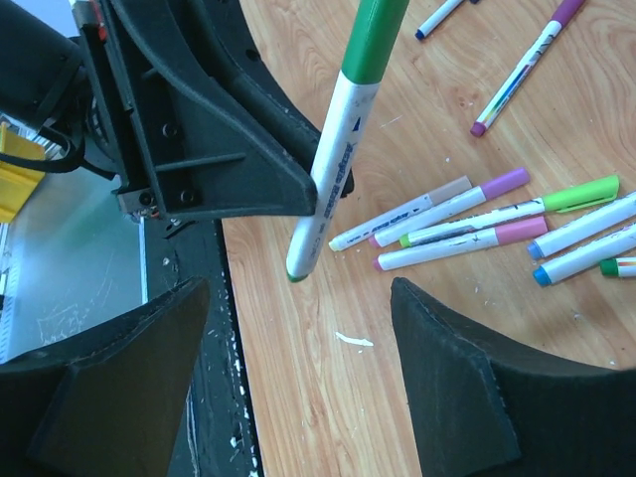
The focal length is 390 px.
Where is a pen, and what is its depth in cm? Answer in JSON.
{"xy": [379, 19], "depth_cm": 9.8}
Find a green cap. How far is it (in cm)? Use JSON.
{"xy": [588, 194], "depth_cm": 23.9}
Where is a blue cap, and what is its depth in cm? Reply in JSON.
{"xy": [540, 273], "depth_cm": 23.9}
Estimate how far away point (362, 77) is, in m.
0.107
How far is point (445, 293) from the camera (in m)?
0.276
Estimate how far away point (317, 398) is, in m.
0.303
